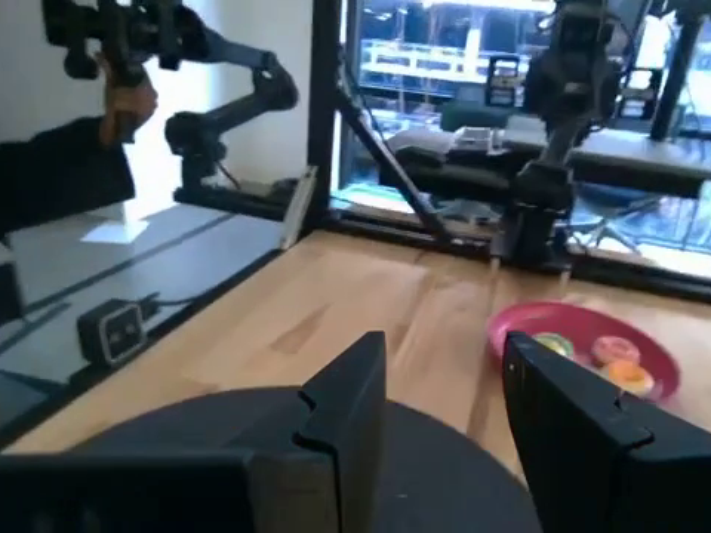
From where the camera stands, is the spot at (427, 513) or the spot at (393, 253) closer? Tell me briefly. Going with the spot at (427, 513).
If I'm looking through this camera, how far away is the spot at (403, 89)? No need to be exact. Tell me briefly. Close to 335 cm.
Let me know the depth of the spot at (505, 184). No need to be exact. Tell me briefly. Depth: 93 cm.
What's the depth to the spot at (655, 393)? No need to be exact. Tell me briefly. Around 44 cm.
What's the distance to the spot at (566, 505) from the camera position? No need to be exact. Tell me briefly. Somewhere near 7 cm.
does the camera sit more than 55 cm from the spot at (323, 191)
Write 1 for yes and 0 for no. 1
